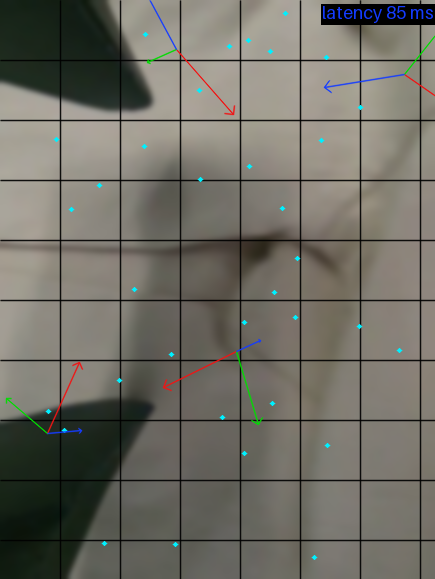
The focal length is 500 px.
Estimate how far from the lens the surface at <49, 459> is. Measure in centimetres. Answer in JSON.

{"result_cm": 10.1}

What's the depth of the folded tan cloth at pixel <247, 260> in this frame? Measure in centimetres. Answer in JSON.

{"result_cm": 15.5}

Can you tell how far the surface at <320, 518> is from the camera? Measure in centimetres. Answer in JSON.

{"result_cm": 13.7}

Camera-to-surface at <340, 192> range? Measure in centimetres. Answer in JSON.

{"result_cm": 14.7}

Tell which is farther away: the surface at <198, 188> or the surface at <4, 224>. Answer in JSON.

{"result": "surface at <4, 224>"}

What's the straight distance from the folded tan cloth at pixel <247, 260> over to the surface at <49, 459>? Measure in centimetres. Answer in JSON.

{"result_cm": 8.2}

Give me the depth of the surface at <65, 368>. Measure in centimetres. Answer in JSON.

{"result_cm": 17.4}

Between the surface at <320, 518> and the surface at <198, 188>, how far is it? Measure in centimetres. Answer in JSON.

{"result_cm": 10.4}

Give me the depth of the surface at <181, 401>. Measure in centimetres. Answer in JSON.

{"result_cm": 15.6}

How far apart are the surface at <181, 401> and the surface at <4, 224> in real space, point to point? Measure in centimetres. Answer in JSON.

{"result_cm": 10.2}

